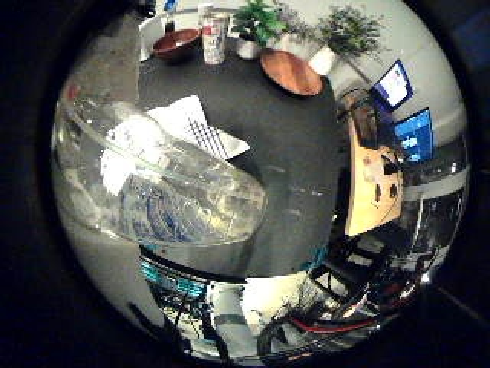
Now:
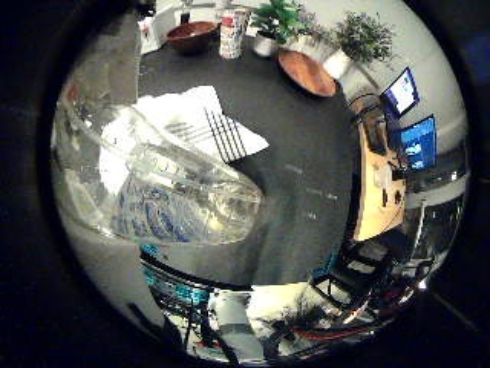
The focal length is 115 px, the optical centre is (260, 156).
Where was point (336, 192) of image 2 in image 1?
[320, 189]
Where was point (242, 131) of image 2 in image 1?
[223, 137]
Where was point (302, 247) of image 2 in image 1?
[288, 242]
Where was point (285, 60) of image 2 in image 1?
[268, 62]
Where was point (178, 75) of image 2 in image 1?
[165, 87]
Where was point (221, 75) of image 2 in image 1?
[206, 83]
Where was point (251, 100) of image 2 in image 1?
[234, 105]
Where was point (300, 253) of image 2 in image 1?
[287, 248]
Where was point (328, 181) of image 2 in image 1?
[312, 179]
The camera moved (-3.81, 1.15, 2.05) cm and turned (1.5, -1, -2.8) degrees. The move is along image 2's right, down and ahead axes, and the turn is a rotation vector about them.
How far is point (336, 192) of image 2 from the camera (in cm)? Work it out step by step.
Same point in image 1: (320, 189)
Lens distortion: too large to triangulate
Depth ~ 30.5 cm
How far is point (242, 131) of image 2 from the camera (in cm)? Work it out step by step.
Same point in image 1: (223, 137)
Lens distortion: small
With the camera's turn undone = (223, 137) rotated by (-1.5, 1, 2.8) degrees = (226, 138)
Disparity in x = 226 - 242 = -16 px
Pixels from centre = 226 - 260 = -34 px
Depth = (focal length * move right - pixels from centre * move ahead) / disparity = (115 * (-3.81) - (-34) * 2.05) / (-16) = (-438.15 - (-69.7)) / (-16) = -368.45 / (-16) = 23.0 cm
